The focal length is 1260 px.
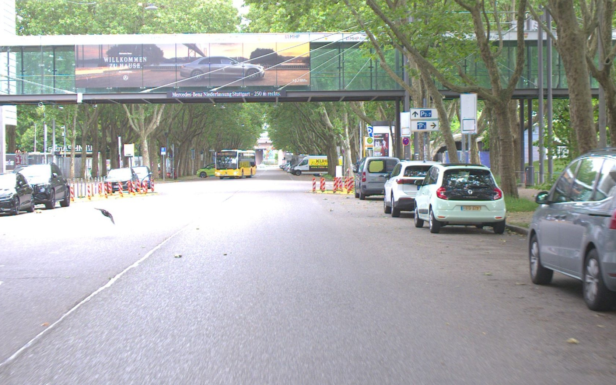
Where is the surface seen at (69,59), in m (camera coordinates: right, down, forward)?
(-12.20, -6.77, 64.49)

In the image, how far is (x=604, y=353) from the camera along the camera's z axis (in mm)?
10470

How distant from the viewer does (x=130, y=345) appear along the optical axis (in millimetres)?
10479

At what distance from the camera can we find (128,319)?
481 inches

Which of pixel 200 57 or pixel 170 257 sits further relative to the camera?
pixel 200 57

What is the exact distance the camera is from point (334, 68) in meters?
64.5

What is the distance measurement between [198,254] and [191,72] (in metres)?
44.4

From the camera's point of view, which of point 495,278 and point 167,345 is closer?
point 167,345

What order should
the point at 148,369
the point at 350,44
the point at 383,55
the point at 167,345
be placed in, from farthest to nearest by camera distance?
the point at 350,44
the point at 383,55
the point at 167,345
the point at 148,369

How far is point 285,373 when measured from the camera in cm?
923

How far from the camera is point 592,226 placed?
1367cm

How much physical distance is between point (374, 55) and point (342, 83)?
16.2ft

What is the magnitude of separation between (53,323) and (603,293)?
5.64 metres

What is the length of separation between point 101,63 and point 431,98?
17756 mm

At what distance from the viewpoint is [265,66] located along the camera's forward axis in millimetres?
64387

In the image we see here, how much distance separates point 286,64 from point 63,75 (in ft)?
37.4

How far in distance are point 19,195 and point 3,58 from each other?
24.1 metres

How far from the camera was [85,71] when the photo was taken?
6411 centimetres

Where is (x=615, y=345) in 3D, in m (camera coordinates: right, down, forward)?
(2.62, 1.30, 10.80)

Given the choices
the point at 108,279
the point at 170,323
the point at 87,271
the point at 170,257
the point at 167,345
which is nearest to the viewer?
the point at 167,345

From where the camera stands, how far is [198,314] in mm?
12671

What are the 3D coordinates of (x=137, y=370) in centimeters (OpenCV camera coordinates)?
(-125, 130, 927)
